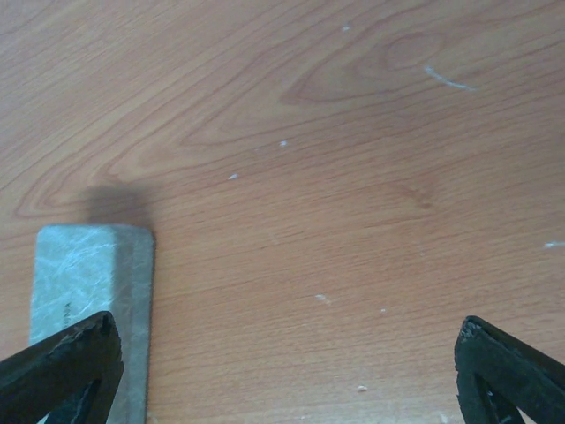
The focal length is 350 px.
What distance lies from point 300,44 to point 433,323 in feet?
0.526

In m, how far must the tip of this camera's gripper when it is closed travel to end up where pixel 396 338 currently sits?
0.090

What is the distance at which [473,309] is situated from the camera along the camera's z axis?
0.499 feet

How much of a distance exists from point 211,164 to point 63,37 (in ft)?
0.588

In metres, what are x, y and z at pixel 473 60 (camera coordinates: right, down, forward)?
(0.089, -0.070, 0.159)

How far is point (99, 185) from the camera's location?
243 millimetres

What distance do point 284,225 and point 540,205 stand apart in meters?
0.117

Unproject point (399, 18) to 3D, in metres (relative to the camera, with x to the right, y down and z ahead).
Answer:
(0.059, -0.097, 0.173)

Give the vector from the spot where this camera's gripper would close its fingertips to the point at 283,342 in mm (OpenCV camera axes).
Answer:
(-1, 38, 88)

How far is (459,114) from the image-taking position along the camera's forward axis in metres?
0.160

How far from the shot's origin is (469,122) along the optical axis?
0.519 feet

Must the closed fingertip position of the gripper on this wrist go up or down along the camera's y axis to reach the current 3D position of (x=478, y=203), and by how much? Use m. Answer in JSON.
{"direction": "up", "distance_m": 0.036}

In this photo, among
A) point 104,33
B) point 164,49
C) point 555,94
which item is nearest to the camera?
point 555,94

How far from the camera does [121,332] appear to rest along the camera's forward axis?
19.5cm

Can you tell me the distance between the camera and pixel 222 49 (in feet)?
0.694

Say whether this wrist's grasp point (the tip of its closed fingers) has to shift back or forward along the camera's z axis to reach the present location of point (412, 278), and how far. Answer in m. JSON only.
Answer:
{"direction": "forward", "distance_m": 0.067}

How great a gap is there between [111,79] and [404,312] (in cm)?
24.4

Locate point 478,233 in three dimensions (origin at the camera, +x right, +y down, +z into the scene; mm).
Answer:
(88, 10, 153)

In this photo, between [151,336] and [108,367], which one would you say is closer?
[108,367]

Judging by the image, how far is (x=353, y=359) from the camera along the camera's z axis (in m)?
0.170

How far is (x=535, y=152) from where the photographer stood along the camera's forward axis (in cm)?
14.7

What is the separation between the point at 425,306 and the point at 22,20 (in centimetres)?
37.4

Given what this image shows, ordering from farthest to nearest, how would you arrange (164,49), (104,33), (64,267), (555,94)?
1. (104,33)
2. (164,49)
3. (64,267)
4. (555,94)

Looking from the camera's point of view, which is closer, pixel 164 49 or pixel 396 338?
pixel 396 338

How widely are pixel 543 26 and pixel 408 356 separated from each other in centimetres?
15.9

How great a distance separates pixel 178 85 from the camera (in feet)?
0.730
